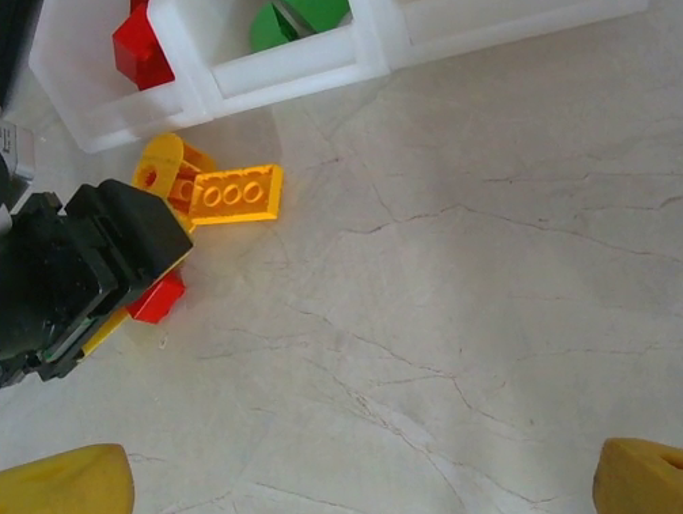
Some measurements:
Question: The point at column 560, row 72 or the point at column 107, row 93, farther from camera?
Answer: point at column 107, row 93

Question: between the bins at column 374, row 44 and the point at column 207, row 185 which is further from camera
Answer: point at column 207, row 185

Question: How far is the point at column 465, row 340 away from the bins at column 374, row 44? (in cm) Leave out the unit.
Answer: 15.6

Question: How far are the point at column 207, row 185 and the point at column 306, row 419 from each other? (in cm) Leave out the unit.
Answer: 16.5

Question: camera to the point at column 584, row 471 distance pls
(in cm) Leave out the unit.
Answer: 21.3

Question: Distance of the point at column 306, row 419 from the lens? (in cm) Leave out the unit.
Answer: 27.9

